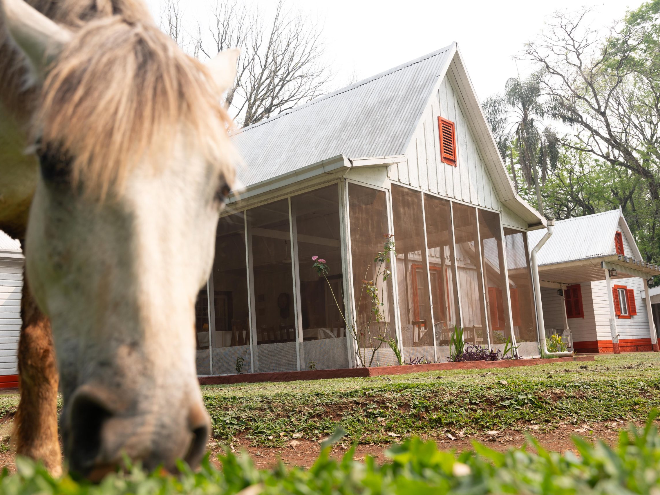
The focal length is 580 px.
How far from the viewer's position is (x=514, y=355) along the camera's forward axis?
41.8 ft

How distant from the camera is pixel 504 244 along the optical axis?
1372 cm

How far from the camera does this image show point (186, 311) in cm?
136

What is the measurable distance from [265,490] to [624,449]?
28.0 inches

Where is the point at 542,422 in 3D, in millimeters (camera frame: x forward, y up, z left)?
(4178, -1281, -1553)

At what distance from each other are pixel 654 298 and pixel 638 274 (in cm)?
768

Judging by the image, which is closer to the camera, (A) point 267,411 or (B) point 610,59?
(A) point 267,411

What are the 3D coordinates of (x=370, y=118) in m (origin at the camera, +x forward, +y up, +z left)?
(12.36, 2.77, -0.88)

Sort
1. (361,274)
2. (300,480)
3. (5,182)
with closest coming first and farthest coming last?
(300,480) < (5,182) < (361,274)

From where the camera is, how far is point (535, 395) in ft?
15.0

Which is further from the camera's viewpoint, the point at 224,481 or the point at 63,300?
the point at 63,300

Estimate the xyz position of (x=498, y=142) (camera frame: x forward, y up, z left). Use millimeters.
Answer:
(36366, 6640, -10719)

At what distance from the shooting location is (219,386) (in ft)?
27.6

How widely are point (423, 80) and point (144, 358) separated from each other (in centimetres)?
1212

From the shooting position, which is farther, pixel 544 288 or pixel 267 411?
pixel 544 288

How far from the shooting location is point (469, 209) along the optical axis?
12996 millimetres

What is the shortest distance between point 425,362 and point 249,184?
4.64m

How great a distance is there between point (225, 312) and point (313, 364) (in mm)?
2721

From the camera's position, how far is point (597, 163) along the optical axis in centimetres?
3784

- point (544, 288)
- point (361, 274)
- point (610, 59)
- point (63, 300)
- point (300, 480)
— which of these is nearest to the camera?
point (300, 480)

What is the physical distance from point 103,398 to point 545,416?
12.7 feet

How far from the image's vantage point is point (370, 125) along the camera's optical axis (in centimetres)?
1215

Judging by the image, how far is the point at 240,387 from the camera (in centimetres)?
743
